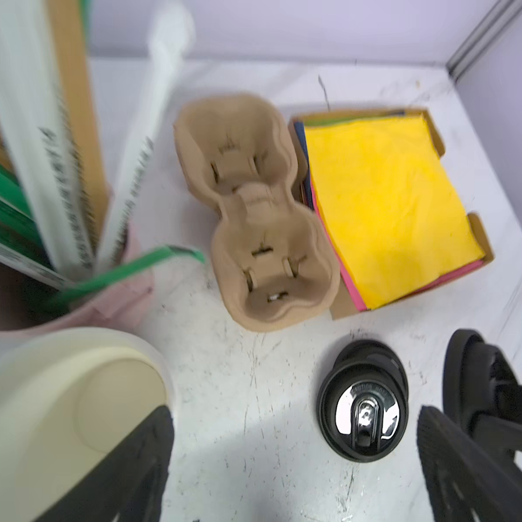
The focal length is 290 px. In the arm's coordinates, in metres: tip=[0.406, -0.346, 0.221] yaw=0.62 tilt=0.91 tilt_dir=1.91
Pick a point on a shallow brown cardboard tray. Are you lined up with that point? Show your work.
Shallow brown cardboard tray: pixel (343, 309)
Spot straight below the gripper: (230, 399)
Error right in the picture ≈ 0.100 m
Error up in the picture ≈ 0.076 m
Picture right, in the arm's axes = (cos(yaw), sin(yaw)) = (cos(0.62), sin(0.62)) = (0.814, 0.581)
Picture up, in the arm's axes = (-sin(yaw), cos(yaw)) = (-0.581, 0.814)
Move = error right × picture right + error up × picture up = 0.100 × (0.814, 0.581) + 0.076 × (-0.581, 0.814) = (0.037, 0.120) m
Target = tip + move = (0.406, -0.346) + (0.037, 0.120) = (0.443, -0.226) m
Length of the move = √(0.037² + 0.120²) = 0.126 m
Lined up (within 0.02 m)? 0.126 ≥ 0.02, so no
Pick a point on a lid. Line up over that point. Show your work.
Lid: pixel (364, 392)
Spot straight below the gripper: (230, 399)
Error right in the picture ≈ 0.118 m
Error up in the picture ≈ 0.005 m
Picture right, in the arm's axes = (cos(yaw), sin(yaw)) = (cos(0.62), sin(0.62)) = (0.814, 0.581)
Picture up, in the arm's axes = (-sin(yaw), cos(yaw)) = (-0.581, 0.814)
Move = error right × picture right + error up × picture up = 0.118 × (0.814, 0.581) + 0.005 × (-0.581, 0.814) = (0.093, 0.073) m
Target = tip + move = (0.406, -0.346) + (0.093, 0.073) = (0.499, -0.273) m
Length of the move = √(0.093² + 0.073²) = 0.118 m
Lined up to begin with (within 0.02 m)? 0.118 ≥ 0.02, so no
